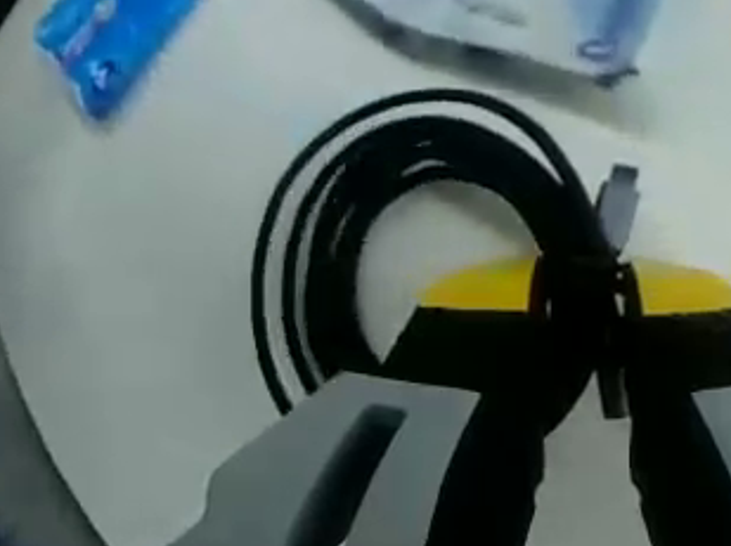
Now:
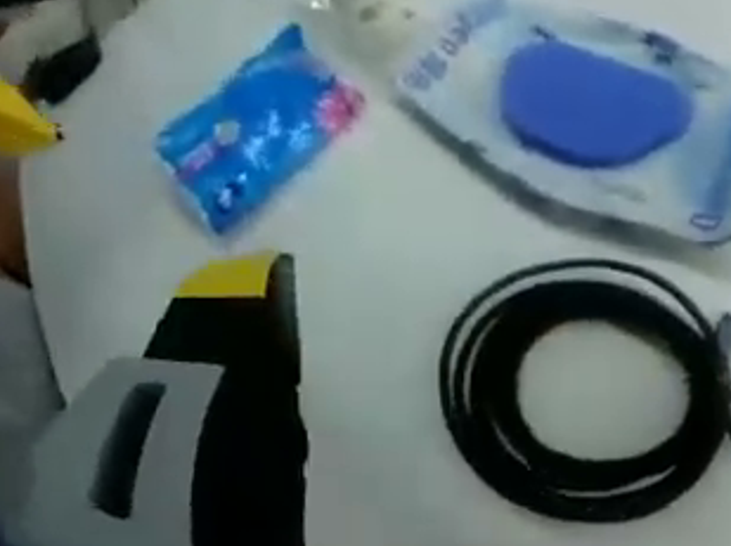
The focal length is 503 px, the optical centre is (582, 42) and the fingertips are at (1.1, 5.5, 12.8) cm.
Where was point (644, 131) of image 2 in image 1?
out of view
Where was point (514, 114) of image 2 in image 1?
out of view
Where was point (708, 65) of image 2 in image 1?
out of view
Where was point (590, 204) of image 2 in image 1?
[450, 30]
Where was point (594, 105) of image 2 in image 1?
out of view
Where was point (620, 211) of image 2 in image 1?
[488, 37]
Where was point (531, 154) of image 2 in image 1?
out of view
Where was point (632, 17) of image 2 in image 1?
out of view
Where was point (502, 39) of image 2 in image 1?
out of view
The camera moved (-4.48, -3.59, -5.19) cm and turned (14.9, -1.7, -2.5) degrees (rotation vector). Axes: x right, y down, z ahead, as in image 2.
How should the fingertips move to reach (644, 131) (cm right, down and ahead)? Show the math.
Same point in image 1: out of view, so can't triangulate
Depth ~ 24.8 cm
Right of the camera = (x - centre x) * depth / focal length = (644 - 582) * 24.8 / 503 = 3.1 cm
Down from the camera = (y - centre y) * depth / focal length = (131 - 42) * 24.8 / 503 = 4.4 cm
Offset = (right, down, depth) - fingertips = (3.1, 4.4, 24.8) - (1.1, 5.5, 12.8) = (2.0, -1.1, 12.0) cm
Between the fingers? no
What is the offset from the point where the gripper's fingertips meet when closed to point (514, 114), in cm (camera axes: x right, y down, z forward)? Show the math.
Same point in image 1: out of view, so can't triangulate
Depth ~ 26.2 cm
Right of the camera = (x - centre x) * depth / focal length = (514 - 582) * 26.2 / 503 = -3.5 cm
Down from the camera = (y - centre y) * depth / focal length = (114 - 42) * 26.2 / 503 = 3.8 cm
Offset = (right, down, depth) - fingertips = (-3.5, 3.8, 26.2) - (1.1, 5.5, 12.8) = (-4.6, -1.7, 13.4) cm
Between the fingers? no
